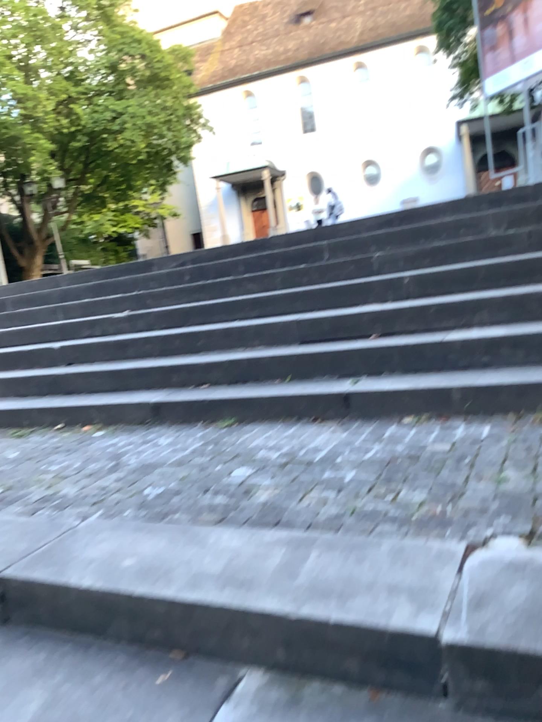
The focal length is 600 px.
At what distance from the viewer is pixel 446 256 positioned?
3684 mm

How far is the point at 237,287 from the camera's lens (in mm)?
4305

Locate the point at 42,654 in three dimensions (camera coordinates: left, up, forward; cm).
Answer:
(57, -76, 150)

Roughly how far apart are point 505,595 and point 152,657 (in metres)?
0.82

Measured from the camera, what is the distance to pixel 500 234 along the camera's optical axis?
11.8 ft

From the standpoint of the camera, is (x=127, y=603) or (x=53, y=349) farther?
(x=53, y=349)

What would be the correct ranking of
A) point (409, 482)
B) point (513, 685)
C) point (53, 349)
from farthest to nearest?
point (53, 349) > point (409, 482) > point (513, 685)

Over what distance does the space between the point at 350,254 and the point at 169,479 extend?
8.12 ft

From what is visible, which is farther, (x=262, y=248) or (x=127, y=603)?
(x=262, y=248)

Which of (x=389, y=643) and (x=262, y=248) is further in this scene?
(x=262, y=248)

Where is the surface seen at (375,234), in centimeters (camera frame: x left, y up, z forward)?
(-78, 88, 440)

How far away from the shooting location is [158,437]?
3.14m

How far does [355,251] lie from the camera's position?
427 centimetres

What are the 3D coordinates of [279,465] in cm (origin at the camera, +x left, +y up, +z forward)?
(-4, -44, 234)

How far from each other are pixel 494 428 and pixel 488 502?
68cm

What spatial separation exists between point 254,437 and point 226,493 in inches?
32.4

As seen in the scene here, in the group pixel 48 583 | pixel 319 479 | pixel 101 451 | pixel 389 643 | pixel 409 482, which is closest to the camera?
pixel 389 643

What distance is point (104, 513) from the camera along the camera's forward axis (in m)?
2.04

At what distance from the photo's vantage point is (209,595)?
138 cm

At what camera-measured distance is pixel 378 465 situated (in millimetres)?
2146

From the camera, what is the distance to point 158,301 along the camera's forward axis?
461cm

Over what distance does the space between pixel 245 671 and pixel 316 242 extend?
3.60 m

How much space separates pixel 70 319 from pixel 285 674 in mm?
4113
